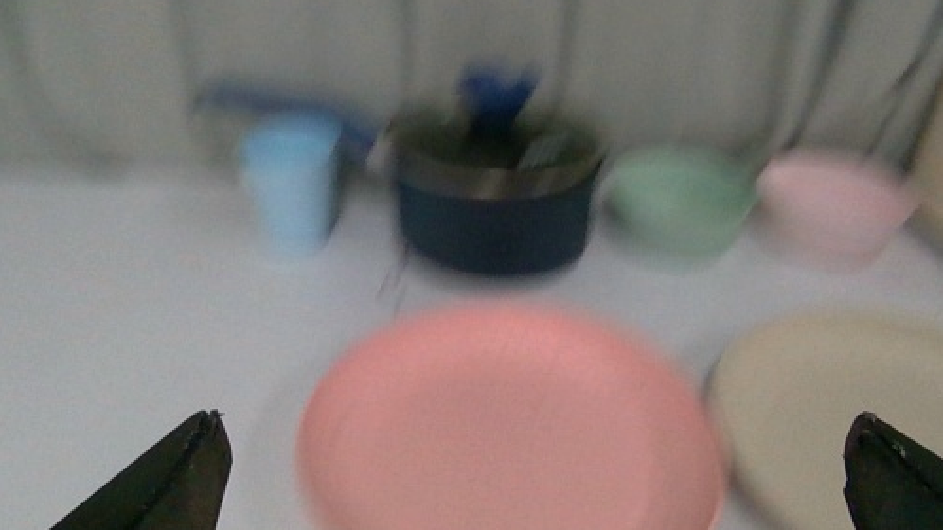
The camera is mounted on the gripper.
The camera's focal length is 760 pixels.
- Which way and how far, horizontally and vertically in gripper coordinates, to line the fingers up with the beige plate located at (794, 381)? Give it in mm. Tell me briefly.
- You'd move 208 mm to the right and 235 mm down.
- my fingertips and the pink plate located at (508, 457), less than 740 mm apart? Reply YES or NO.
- YES
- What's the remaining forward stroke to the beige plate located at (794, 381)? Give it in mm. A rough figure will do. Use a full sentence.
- The axial distance from the jaws to the beige plate located at (794, 381) is 295 mm.
